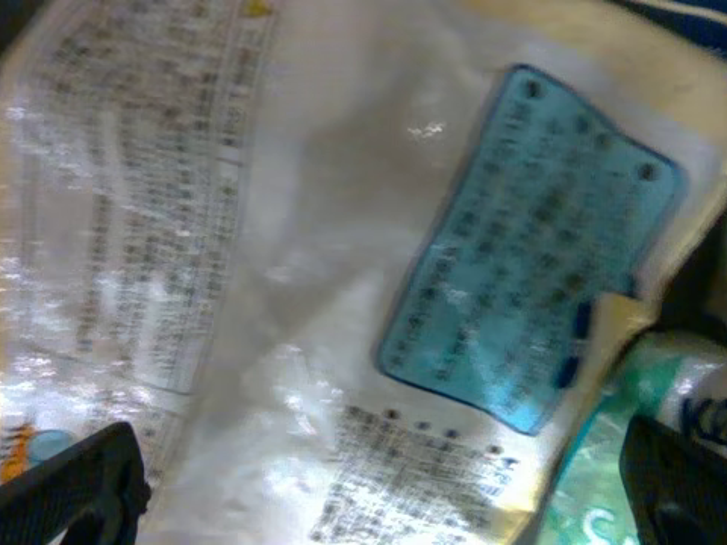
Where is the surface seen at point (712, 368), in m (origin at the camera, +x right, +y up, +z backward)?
(0.064, -0.018, -0.087)

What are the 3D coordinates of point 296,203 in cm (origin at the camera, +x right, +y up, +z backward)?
(-1.5, 1.6, -11.2)

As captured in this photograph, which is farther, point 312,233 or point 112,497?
point 312,233

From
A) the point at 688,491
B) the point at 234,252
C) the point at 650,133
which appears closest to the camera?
the point at 688,491

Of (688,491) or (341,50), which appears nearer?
(688,491)

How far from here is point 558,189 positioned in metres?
0.100

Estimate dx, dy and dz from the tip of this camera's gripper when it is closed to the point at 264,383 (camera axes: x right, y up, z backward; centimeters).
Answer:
(-2.8, 0.6, -2.8)

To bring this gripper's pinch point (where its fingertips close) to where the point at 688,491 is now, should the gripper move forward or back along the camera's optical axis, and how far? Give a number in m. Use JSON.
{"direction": "back", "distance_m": 0.025}

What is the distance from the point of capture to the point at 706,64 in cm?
8.9

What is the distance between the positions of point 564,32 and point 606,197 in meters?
0.034

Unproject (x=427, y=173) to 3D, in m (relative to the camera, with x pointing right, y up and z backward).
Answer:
(0.014, 0.021, -0.105)

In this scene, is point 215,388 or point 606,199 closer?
point 606,199

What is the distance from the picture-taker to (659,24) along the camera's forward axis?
0.299 ft

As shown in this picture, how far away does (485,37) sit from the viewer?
0.319ft

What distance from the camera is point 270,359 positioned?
0.400ft

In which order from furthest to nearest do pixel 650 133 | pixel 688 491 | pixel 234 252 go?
pixel 234 252, pixel 650 133, pixel 688 491

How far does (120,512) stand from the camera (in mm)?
91

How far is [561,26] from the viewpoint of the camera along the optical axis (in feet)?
0.309

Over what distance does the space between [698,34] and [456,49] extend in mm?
46

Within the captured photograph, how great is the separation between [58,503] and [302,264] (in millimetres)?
63

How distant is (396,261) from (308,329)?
2.7cm

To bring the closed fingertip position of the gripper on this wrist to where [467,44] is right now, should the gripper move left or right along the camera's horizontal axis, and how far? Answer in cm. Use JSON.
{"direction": "right", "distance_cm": 1.8}

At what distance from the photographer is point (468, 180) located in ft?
0.336

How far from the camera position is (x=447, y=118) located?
101mm

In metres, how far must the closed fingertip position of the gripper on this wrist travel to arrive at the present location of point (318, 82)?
0.075

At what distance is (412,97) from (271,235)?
0.144ft

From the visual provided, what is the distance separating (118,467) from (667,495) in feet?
0.307
